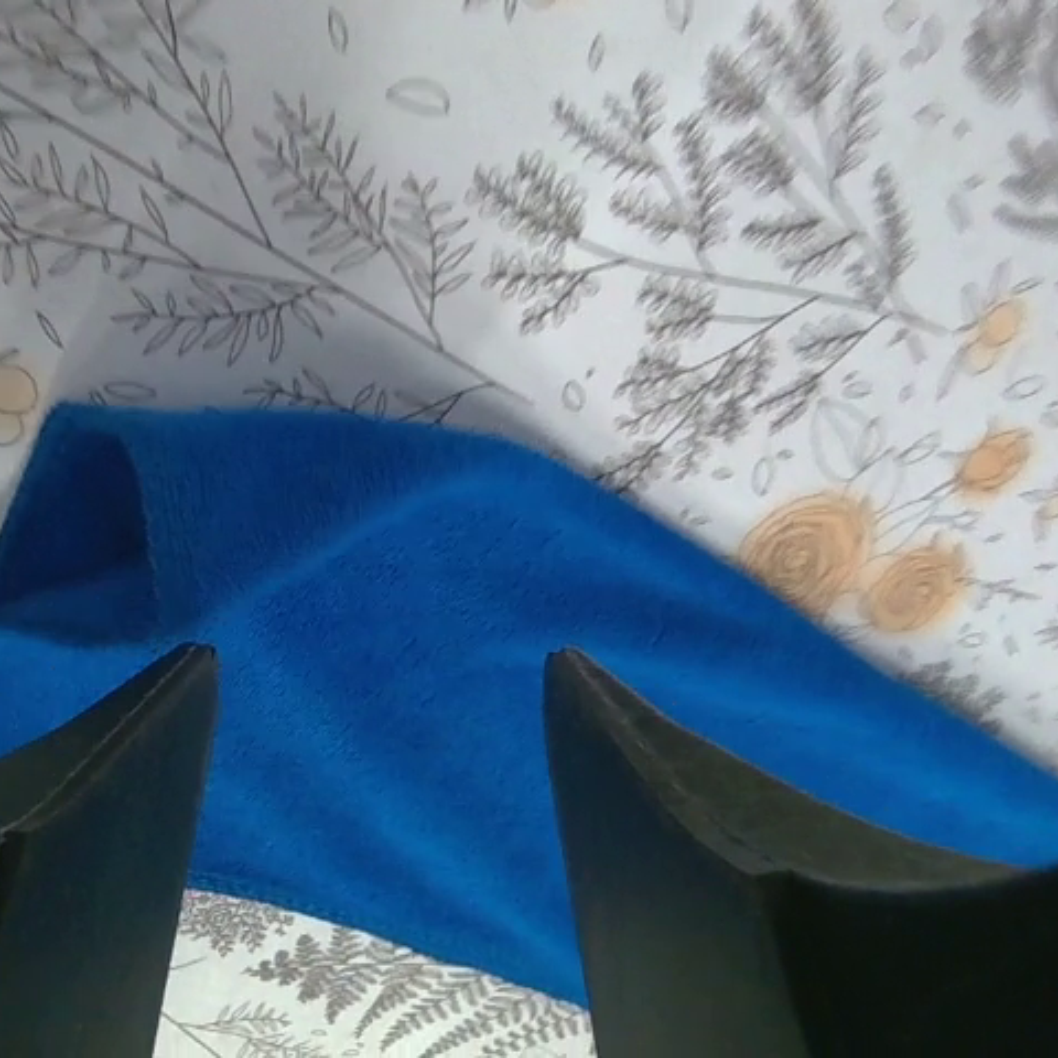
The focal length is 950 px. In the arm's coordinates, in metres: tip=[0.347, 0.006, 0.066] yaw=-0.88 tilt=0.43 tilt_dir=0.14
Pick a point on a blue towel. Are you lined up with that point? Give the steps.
Blue towel: pixel (380, 556)
Spot straight below the gripper: (331, 537)
Offset right in the picture ~ 0.013 m
Offset up in the picture ~ -0.013 m
Picture right, in the arm's axes = (cos(yaw), sin(yaw)) = (cos(-0.88), sin(-0.88)) = (0.637, -0.771)
Picture up, in the arm's axes = (-sin(yaw), cos(yaw)) = (0.771, 0.637)
Move = offset right * picture right + offset up * picture up = 0.013 * (0.637, -0.771) + (-0.013) * (0.771, 0.637) = (-0.002, -0.018) m
New position = tip + move = (0.347, 0.006) + (-0.002, -0.018) = (0.345, -0.012) m
Length of the move = sqrt((-0.002)**2 + (-0.018)**2) = 0.018 m
Lined up (within 0.02 m)? 0.018 < 0.02, so yes
